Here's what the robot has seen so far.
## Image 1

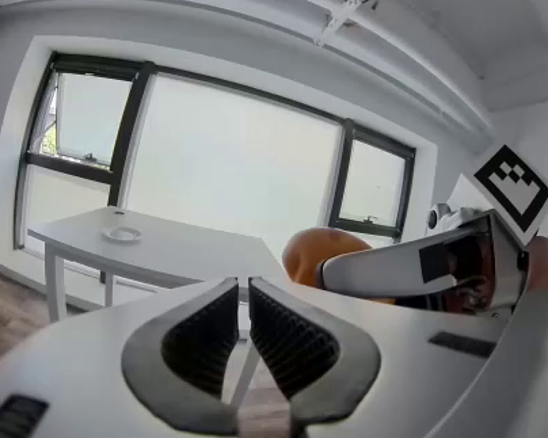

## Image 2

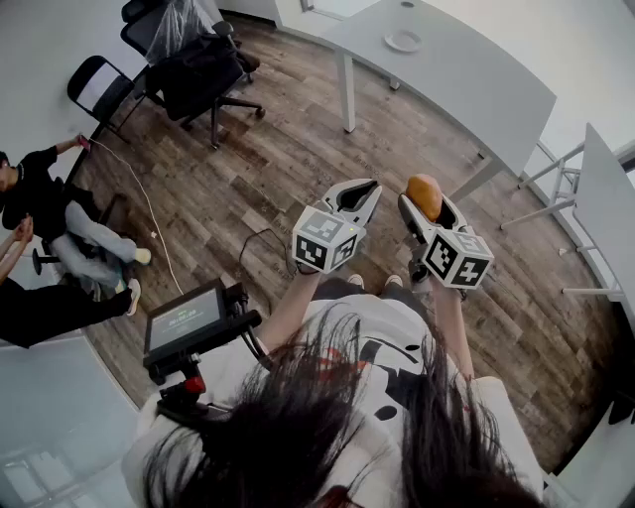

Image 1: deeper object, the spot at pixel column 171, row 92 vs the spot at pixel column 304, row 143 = The spot at pixel column 304, row 143.
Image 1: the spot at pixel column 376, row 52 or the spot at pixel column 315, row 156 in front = The spot at pixel column 376, row 52.
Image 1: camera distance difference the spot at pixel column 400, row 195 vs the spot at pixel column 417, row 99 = 0.64 m.
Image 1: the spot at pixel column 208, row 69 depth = 1.11 m.
